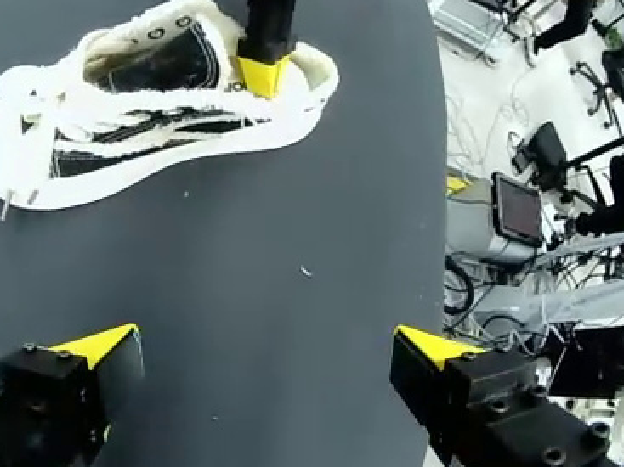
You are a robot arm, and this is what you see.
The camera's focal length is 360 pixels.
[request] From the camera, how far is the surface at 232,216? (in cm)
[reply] Looks like 24.9 cm.
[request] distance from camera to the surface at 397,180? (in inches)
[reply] 12.1 in.
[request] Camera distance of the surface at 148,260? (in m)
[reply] Close to 0.221 m.
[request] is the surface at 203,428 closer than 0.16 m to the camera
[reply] No
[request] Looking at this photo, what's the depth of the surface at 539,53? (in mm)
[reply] I'd estimate 2125 mm.
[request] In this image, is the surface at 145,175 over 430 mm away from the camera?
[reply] No
